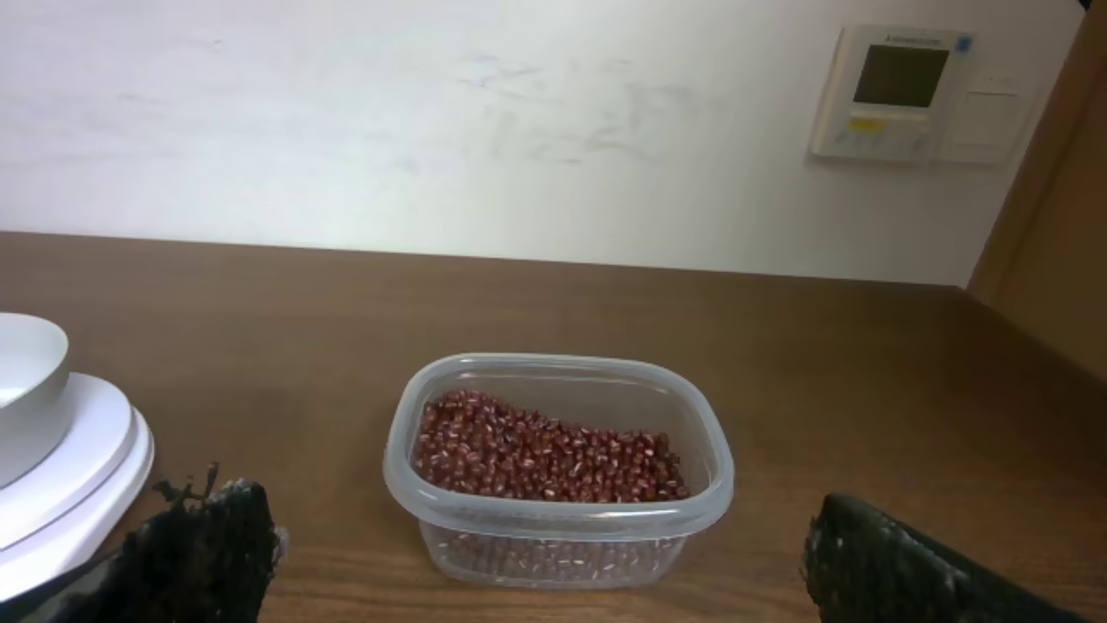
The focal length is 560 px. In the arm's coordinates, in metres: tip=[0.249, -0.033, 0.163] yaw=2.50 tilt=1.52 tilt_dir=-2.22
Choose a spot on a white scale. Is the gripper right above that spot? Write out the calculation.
White scale: pixel (66, 500)
Spot straight below the gripper: below the image
Error right in the image ≈ -0.219 m
Error up in the image ≈ 0.121 m
Image right, in the arm's axes = (cos(yaw), sin(yaw)) = (cos(2.50), sin(2.50)) = (-0.801, 0.598)
Image up, in the arm's axes = (-sin(yaw), cos(yaw)) = (-0.598, -0.801)
Move = error right × image right + error up × image up = -0.219 × (-0.801, 0.598) + 0.121 × (-0.598, -0.801) = (0.103, -0.228) m
Target = tip + move = (0.249, -0.033) + (0.103, -0.228) = (0.352, -0.261) m
Length of the move = √(0.103² + (-0.228)²) = 0.250 m
Lined up (within 0.02 m)? 0.250 ≥ 0.02, so no
